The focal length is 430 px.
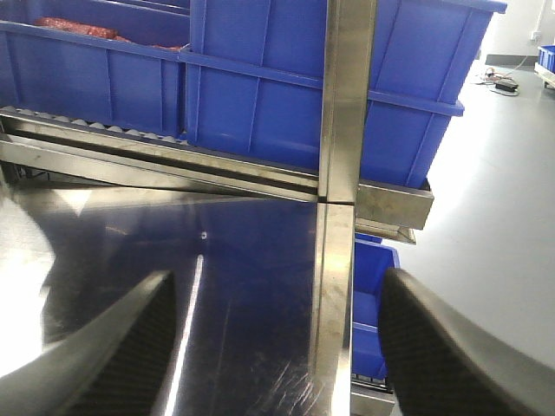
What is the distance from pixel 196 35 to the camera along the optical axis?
0.701 meters

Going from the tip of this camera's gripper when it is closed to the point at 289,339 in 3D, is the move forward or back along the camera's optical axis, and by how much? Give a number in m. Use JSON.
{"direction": "forward", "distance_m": 0.335}

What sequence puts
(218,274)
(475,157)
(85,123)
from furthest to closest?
(475,157)
(85,123)
(218,274)

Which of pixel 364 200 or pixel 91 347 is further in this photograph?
pixel 364 200

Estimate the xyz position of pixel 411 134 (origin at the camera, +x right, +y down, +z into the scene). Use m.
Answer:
(0.228, -0.101, 0.733)

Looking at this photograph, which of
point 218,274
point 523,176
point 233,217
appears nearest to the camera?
point 218,274

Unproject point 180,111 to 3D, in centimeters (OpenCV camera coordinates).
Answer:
(-18.7, -16.1, 83.2)

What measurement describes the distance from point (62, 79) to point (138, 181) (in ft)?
0.890

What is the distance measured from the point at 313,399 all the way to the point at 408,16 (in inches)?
21.20

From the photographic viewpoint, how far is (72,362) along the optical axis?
7.3 cm

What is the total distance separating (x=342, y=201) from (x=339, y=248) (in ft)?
0.416

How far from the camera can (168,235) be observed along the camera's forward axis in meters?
0.621

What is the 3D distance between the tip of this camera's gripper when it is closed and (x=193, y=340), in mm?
365

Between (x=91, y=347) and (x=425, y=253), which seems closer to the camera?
(x=91, y=347)

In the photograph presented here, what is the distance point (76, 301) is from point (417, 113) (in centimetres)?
57.1

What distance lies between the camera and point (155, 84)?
2.626 ft

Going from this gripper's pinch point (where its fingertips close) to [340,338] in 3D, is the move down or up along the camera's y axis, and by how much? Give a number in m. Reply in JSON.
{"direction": "down", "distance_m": 0.123}

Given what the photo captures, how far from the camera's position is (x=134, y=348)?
88mm

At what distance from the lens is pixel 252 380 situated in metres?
0.411

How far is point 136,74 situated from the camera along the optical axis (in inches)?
31.37

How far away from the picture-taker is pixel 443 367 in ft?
0.267

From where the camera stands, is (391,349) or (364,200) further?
(364,200)

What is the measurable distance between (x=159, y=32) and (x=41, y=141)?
1.525 feet

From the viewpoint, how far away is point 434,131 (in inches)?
28.58

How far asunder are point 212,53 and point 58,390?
0.709 m

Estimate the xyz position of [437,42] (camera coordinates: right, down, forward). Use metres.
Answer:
(0.242, -0.230, 0.653)

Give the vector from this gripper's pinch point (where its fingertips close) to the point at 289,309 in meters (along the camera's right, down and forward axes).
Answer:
(0.013, 0.103, 0.372)
